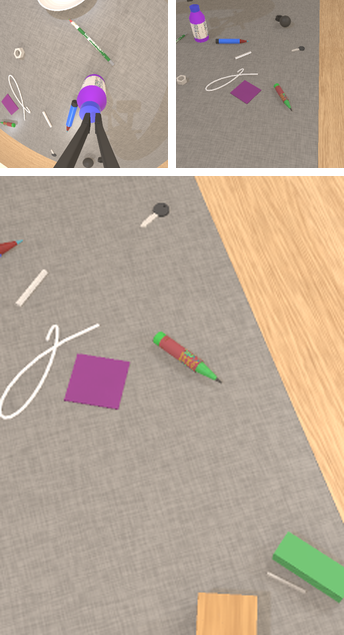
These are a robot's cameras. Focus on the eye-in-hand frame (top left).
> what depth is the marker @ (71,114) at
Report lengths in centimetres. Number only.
28
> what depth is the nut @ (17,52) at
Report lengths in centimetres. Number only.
26
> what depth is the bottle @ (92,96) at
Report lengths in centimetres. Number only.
17
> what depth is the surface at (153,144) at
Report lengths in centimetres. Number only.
32
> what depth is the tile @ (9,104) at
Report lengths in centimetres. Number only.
33
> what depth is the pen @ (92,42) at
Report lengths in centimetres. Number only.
23
